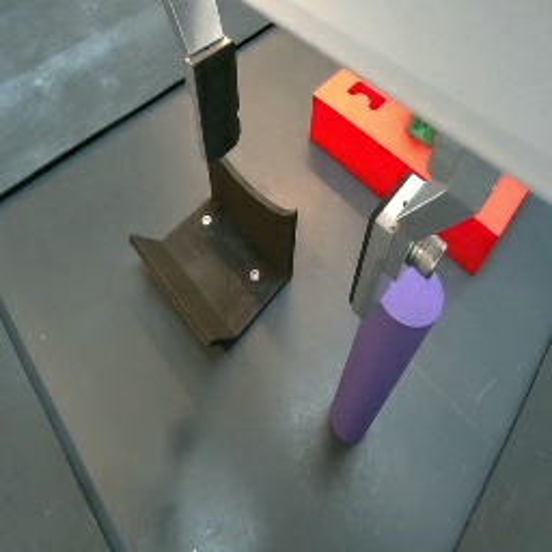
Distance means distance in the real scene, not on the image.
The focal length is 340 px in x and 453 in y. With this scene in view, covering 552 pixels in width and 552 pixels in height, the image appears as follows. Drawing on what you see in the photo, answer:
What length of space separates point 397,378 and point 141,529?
7.96 inches

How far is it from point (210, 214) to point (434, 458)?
0.27 m

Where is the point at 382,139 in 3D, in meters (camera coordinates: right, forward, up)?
(0.121, 0.360, 0.110)

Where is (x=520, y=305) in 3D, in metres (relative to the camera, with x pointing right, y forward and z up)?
(0.249, 0.331, -0.022)

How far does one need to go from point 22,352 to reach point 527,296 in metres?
0.49

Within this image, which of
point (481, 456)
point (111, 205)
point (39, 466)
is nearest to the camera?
point (39, 466)

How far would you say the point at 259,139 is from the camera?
1.428 ft

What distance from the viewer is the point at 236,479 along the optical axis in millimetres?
262

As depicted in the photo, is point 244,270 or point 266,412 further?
point 244,270

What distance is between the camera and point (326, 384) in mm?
295

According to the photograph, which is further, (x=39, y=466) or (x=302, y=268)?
(x=302, y=268)

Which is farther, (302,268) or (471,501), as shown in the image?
(302,268)

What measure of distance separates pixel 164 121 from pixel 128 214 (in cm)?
12.6

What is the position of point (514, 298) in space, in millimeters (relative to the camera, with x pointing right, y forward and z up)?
(245, 334, -17)

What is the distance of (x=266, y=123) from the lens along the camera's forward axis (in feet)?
1.47

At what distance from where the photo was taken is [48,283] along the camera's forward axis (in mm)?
339

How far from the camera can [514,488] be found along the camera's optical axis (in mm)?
241

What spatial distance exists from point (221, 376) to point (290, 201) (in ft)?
0.56

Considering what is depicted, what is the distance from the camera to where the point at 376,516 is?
252mm

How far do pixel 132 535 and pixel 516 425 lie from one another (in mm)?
307

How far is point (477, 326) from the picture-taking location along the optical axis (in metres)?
0.32

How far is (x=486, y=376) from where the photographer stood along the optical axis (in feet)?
0.98

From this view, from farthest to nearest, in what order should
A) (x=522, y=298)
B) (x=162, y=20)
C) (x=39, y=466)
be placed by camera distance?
(x=162, y=20) > (x=522, y=298) > (x=39, y=466)
